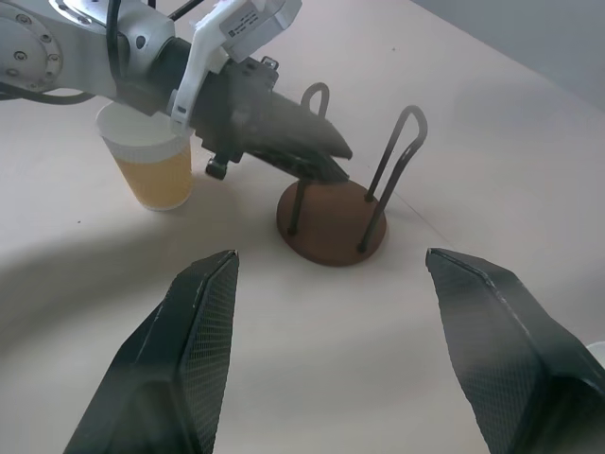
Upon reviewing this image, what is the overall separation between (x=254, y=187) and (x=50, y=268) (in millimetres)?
189

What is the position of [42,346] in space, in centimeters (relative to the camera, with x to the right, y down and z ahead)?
(-18.4, 8.6, 26.4)

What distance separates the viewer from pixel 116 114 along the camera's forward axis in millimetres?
279

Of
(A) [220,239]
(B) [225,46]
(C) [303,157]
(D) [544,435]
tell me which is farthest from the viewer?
(A) [220,239]

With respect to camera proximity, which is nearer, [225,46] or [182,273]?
[182,273]

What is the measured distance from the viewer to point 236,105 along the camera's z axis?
23.0 centimetres

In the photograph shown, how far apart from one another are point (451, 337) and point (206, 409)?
0.06 m

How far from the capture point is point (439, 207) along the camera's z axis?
0.38 metres

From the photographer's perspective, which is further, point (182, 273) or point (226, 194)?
point (226, 194)

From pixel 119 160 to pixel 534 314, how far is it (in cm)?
29.5

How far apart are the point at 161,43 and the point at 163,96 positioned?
0.102ft

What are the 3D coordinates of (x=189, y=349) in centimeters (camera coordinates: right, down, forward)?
(-1.8, 2.1, 6.3)

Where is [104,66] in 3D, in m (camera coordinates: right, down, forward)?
(-0.120, -0.100, 0.229)

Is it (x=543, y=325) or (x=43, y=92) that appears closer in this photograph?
(x=543, y=325)

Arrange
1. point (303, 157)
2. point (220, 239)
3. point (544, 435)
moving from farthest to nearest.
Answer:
point (220, 239) > point (303, 157) > point (544, 435)

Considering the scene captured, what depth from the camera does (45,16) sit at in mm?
203

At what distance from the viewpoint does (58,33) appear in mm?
210

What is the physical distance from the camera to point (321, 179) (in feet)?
0.92

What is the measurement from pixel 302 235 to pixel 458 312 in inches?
9.97

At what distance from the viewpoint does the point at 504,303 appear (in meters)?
0.07

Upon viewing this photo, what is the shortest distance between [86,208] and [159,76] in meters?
0.17

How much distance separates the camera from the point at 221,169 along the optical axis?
27.2 centimetres

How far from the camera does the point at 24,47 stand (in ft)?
0.69
